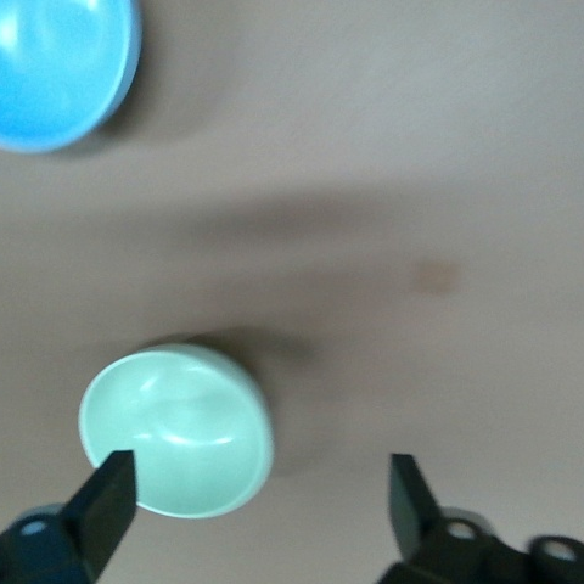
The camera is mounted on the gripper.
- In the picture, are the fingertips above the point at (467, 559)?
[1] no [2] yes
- [2] yes
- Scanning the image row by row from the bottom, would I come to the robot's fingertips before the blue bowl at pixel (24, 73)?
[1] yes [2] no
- [1] yes
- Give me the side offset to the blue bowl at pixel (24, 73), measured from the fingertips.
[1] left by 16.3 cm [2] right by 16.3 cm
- [1] left by 16.3 cm
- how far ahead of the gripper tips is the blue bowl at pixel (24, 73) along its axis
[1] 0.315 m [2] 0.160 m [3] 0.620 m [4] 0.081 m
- [2] 0.160 m
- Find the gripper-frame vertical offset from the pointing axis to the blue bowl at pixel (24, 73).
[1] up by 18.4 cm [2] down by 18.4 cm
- [1] up by 18.4 cm
